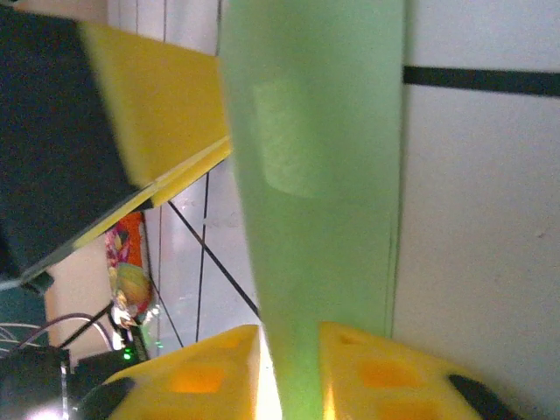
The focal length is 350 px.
is the spot at pixel x=151, y=225 further away than 80 centimeters from cam
[a] Yes
[b] No
Answer: b
From the camera, how far is the spot at pixel x=352, y=87?
[a] 5.1 centimeters
[b] 9.0 centimeters
Answer: b
how far away is the spot at pixel x=190, y=403 from the camera in this shot
[a] 22.7 centimeters
[b] 5.8 centimeters
[c] 11.5 centimeters
[d] 2.9 centimeters
Answer: b
Give the depth of the spot at pixel x=358, y=209 relative to the camera.
[a] 13.6 centimeters
[b] 9.1 centimeters
Answer: b
